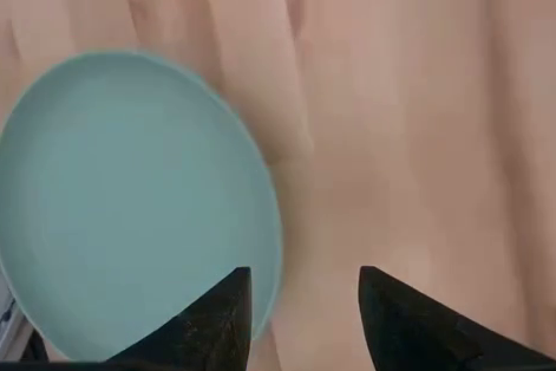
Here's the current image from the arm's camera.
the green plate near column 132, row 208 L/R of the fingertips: left
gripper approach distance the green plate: 0.136 m
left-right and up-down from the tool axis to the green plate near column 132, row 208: left 0.101 m, down 0.026 m
